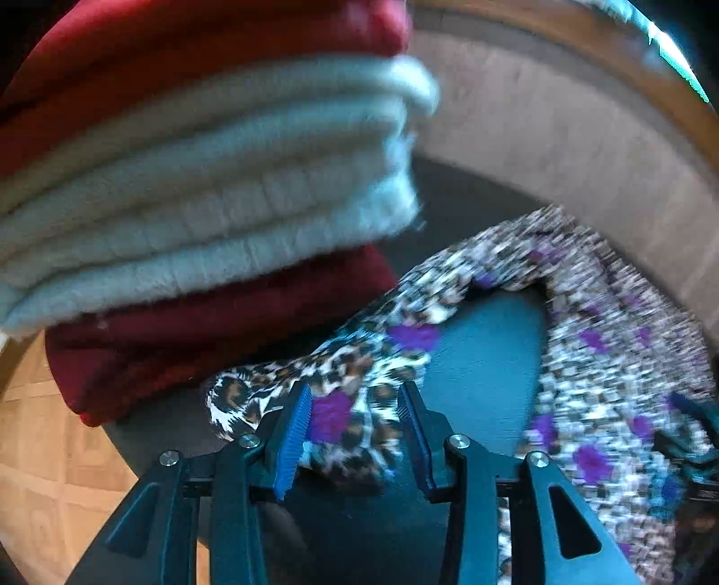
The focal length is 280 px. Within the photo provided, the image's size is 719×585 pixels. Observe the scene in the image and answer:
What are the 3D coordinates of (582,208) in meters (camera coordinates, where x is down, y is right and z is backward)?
(-0.189, 0.432, -0.364)

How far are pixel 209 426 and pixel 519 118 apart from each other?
58.6 centimetres

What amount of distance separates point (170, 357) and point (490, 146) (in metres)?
0.554

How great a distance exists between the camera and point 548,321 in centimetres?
20.9

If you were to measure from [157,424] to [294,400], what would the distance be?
127 millimetres

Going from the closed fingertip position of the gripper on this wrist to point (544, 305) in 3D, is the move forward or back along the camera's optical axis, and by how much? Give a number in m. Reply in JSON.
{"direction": "forward", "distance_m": 0.091}

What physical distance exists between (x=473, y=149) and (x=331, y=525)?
1.852ft

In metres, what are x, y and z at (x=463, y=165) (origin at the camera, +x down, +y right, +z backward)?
(-0.272, 0.205, -0.450)

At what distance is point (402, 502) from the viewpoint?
12.4 centimetres

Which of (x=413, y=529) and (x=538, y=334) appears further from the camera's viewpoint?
(x=538, y=334)

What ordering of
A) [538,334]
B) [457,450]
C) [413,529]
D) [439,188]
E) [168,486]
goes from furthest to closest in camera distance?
[439,188], [538,334], [413,529], [457,450], [168,486]

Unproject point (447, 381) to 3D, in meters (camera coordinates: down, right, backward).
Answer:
(0.050, 0.061, -0.173)

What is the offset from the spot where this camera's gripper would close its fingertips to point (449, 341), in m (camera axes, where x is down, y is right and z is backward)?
(-0.010, 0.068, -0.063)

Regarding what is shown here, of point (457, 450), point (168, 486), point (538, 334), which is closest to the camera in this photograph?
point (168, 486)

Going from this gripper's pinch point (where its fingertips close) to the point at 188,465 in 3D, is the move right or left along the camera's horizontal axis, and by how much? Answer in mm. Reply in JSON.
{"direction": "left", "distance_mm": 48}

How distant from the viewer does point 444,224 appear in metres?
0.293

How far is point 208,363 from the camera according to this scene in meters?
0.161

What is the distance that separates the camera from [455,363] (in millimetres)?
182

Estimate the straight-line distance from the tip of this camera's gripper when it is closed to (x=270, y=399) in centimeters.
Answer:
4.6

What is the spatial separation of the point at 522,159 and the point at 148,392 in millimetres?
606

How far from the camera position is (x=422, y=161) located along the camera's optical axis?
41.9 cm

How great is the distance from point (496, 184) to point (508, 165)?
0.228 feet

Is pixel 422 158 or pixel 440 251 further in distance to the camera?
pixel 422 158

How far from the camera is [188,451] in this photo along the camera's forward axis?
13.2 cm

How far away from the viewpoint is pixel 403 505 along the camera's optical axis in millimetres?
123

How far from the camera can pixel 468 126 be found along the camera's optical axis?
1.292 feet

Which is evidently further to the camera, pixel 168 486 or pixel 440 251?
pixel 440 251
